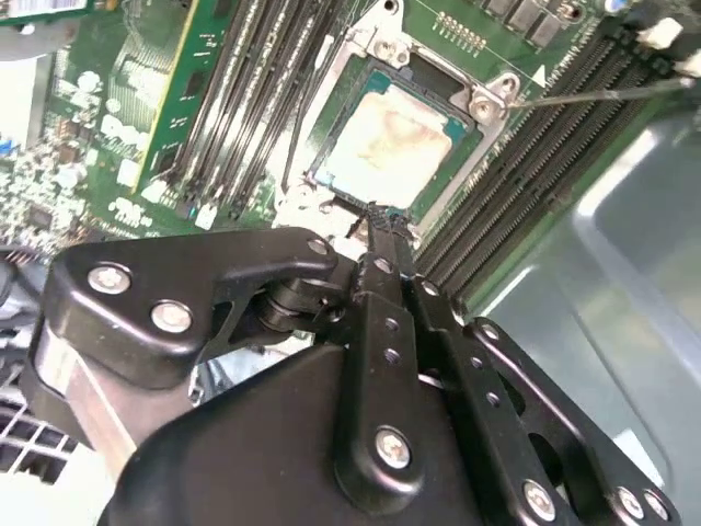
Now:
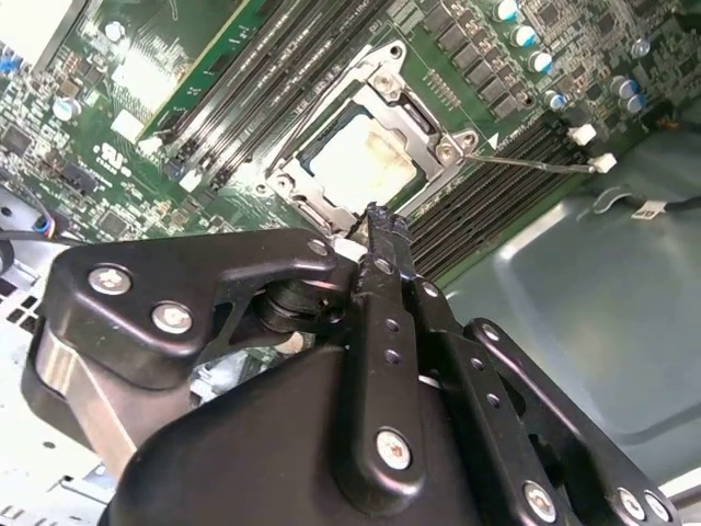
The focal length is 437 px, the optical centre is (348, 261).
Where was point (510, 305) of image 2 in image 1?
[605, 272]
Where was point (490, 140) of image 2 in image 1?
[535, 78]
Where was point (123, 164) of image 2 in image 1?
[142, 215]
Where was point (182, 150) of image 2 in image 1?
[189, 187]
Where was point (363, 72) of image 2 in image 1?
[359, 43]
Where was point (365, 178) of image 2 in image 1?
[393, 163]
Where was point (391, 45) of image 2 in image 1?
[383, 0]
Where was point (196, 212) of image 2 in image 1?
hidden
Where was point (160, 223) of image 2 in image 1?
hidden
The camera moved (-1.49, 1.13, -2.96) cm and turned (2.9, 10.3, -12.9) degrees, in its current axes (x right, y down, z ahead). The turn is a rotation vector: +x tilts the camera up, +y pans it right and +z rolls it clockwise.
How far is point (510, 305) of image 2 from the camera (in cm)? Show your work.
Match in image 1: (605, 272)
Lens distortion: small
With the camera's turn undone = (605, 272) rotated by (-2.9, -10.3, 12.9) degrees = (500, 337)
Parallax in y = 337 - 305 = 32 px
Pixels from centre = 337 - 261 = 76 px
Depth = (focal length · move down - pixels from centre · move ahead) / parallax = (437 · 1.13 - 76 · (-2.96)) / 32 = (493.81 - (-224.96)) / 32 = 718.77 / 32 = 22.5 cm
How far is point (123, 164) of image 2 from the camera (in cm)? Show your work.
Match in image 1: (142, 215)
Lens distortion: small
With the camera's turn undone = (142, 215) rotated by (-2.9, -10.3, 12.9) degrees = (54, 175)
Parallax in x = 54 - 123 = -69 px
Pixels from centre = 54 - 348 = -294 px
Depth = (focal length · move right - pixels from centre · move ahead) / parallax = (437 · (-1.49) - (-294) · (-2.96)) / (-69) = (-651.13 - 870.24) / (-69) = -1521.37 / (-69) = 22.0 cm
